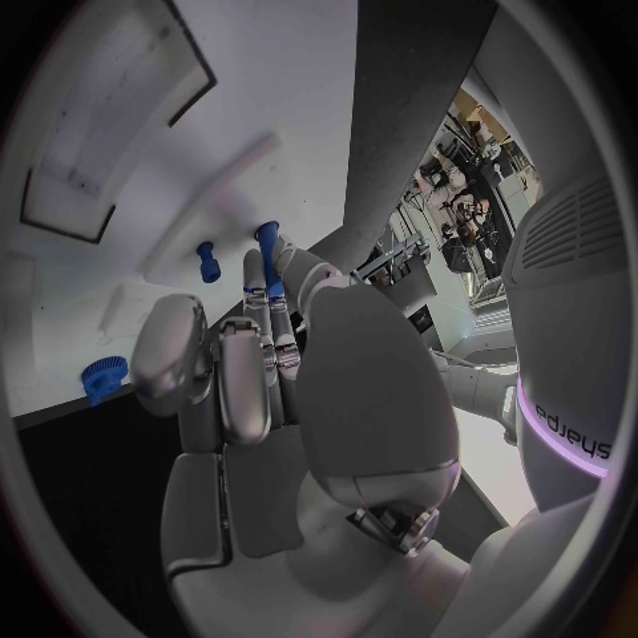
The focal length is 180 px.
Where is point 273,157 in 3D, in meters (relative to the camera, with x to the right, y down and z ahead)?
(-0.024, -0.075, 0.087)

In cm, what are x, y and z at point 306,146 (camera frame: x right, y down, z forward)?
(-0.5, -8.7, 9.4)

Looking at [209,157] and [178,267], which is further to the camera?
[178,267]

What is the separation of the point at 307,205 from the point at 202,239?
0.093 m

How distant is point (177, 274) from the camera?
11.1 centimetres

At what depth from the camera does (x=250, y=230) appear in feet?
0.419

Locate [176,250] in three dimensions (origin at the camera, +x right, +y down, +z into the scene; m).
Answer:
(-0.089, -0.035, 0.093)

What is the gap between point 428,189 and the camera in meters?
1.991

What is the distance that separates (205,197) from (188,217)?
14 millimetres

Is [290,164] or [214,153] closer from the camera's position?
[214,153]

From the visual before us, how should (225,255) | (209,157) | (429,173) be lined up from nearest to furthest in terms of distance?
(209,157) → (225,255) → (429,173)

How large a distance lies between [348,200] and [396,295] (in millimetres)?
1312

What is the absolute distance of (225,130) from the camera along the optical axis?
58 mm

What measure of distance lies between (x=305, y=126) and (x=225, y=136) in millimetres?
46

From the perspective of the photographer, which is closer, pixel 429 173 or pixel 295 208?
pixel 295 208

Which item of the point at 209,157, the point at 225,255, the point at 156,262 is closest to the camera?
the point at 209,157

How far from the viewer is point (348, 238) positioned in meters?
0.310

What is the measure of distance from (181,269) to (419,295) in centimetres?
150.9

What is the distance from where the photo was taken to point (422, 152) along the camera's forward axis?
163 mm

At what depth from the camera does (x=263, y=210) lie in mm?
119

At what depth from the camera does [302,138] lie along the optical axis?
0.286 ft

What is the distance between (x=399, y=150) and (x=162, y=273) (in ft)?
0.773

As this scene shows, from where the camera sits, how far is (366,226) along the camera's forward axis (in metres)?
0.305
